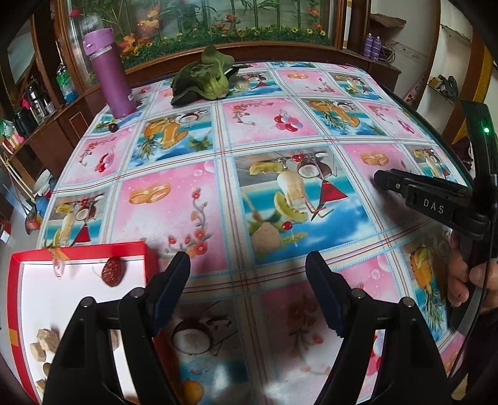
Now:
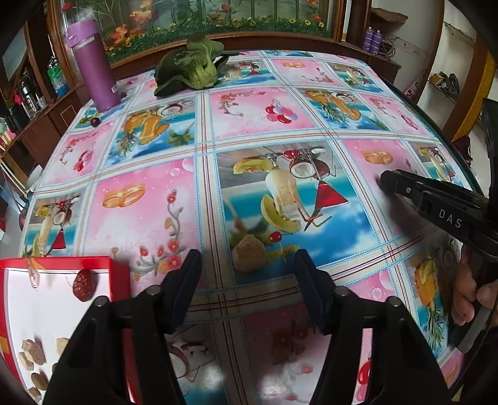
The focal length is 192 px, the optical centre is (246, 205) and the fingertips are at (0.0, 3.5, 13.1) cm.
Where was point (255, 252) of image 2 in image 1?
[270, 238]
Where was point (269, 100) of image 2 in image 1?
[277, 110]
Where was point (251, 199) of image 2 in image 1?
[265, 195]
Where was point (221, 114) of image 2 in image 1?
[235, 123]
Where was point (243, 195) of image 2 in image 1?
[258, 192]
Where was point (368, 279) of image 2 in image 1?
[367, 262]
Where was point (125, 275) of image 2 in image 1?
[154, 261]
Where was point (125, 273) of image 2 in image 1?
[154, 259]
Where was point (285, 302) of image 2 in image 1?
[297, 279]
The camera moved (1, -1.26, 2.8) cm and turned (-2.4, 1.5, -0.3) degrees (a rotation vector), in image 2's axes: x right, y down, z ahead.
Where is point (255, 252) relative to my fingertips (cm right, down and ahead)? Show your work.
In image 1: (270, 238)
Lens distortion: small
Without the rotation = (270, 238) rotated by (2.4, -1.5, 0.3) degrees = (265, 230)
Shift in y = 230 - 252 = -22 px
Pixels from centre = 230 - 205 = 25 px
Depth = (focal length * move down - pixels from centre * move ahead) / shift = (192 * (-1.26) - 25 * 2.8) / (-22) = (-241.92 - 70) / (-22) = -311.92 / (-22) = 14.2 cm
Right of the camera = (x - centre x) * depth / focal length = (255 - 246) * 14.2 / 192 = 0.7 cm
Down from the camera = (y - centre y) * depth / focal length = (252 - 205) * 14.2 / 192 = 3.5 cm
From the fingertips = (right, down, depth) - fingertips = (0.7, 3.5, 14.2) - (0.0, 3.5, 13.1) = (0.7, 0.0, 1.1) cm
Would the fingertips close on that exact spot? maybe
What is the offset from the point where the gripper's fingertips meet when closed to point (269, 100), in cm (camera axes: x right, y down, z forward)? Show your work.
In image 1: (277, 110)
Lens distortion: too large to triangulate
Depth by eye ~ 24.6 cm
Right of the camera ~ 3.3 cm
Down from the camera ~ -15.2 cm
From the fingertips = (right, down, depth) - fingertips = (3.3, -15.2, 24.6) - (0.0, 3.5, 13.1) = (3.3, -18.7, 11.5) cm
Would the fingertips close on that exact spot? no
